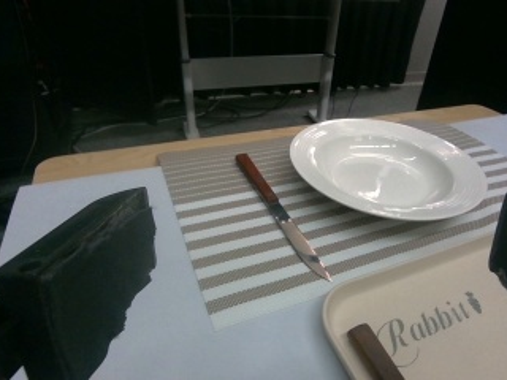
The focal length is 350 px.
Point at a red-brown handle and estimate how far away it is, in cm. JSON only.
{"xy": [246, 165], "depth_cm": 40.0}
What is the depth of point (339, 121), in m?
0.460
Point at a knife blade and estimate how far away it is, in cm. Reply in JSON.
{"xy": [295, 238], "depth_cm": 31.5}
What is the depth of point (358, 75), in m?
2.540
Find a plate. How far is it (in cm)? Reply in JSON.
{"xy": [393, 171], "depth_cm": 41.7}
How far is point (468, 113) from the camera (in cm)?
67.9
